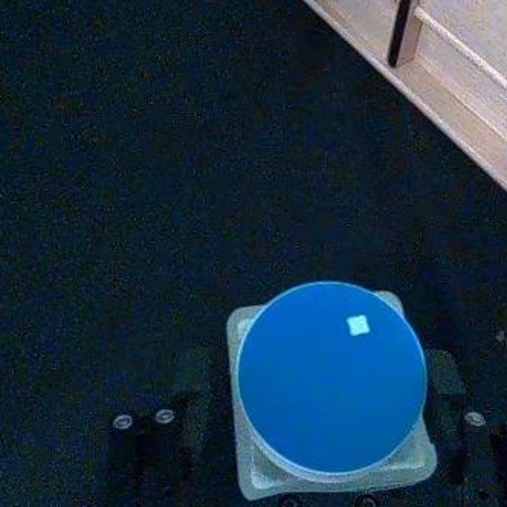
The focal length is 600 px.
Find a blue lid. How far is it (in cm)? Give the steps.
Pixel: (330, 361)
Endpoints: (331, 283), (331, 474)
Apparent size = 474 − 283 = 191 px
Actual size ≈ 5.2 cm
Distance from the camera = focal length × actual size ÷ apparent size = 600 × 5.2 ÷ 191 = 16.3 cm
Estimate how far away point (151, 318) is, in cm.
23.1
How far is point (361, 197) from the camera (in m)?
0.261
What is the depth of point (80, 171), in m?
0.266
